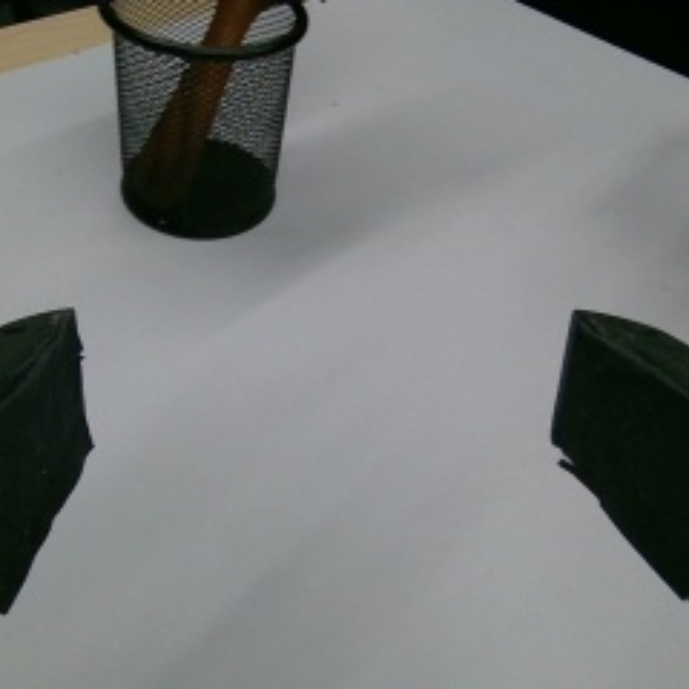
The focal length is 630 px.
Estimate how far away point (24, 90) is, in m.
0.386
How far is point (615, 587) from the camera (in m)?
0.224
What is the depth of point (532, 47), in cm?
51.7
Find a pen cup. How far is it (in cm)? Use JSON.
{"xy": [202, 50], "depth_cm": 24.3}
